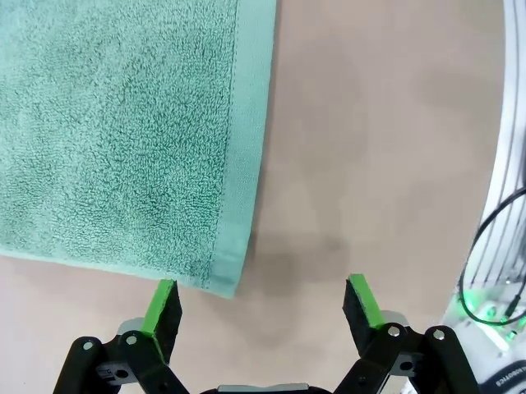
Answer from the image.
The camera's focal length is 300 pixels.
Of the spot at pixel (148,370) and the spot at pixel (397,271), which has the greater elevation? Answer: The spot at pixel (148,370).
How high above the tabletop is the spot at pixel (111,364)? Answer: 7.8 cm.
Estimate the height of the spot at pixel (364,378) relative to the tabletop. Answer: 8.7 cm.
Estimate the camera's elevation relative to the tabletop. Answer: 14.0 cm.
